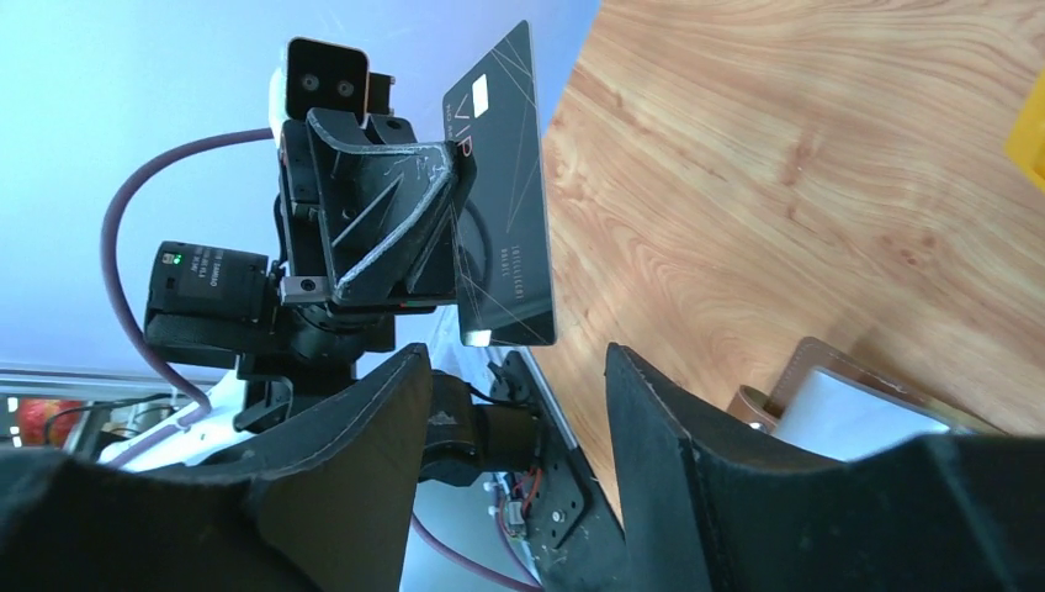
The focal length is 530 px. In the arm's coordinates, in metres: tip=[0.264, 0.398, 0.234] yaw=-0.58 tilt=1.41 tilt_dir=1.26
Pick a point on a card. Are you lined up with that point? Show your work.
Card: pixel (499, 185)
Spot straight below the gripper: (851, 407)
Error right in the picture ≈ 0.013 m (measured in the arm's xy plane; from this camera angle, the point appears left of the landing spot)
Error up in the picture ≈ 0.047 m
Picture right, in the arm's axes = (cos(yaw), sin(yaw)) = (cos(-0.58), sin(-0.58)) = (0.836, -0.548)
Picture up, in the arm's axes = (-sin(yaw), cos(yaw)) = (0.548, 0.836)
Move = error right × picture right + error up × picture up = 0.013 × (0.836, -0.548) + 0.047 × (0.548, 0.836) = (0.037, 0.032) m
Goal = tip + move = (0.264, 0.398) + (0.037, 0.032) = (0.301, 0.430) m
Distance to move = √(0.037² + 0.032²) = 0.049 m
Lined up (within 0.02 m)? 0.049 ≥ 0.02, so no
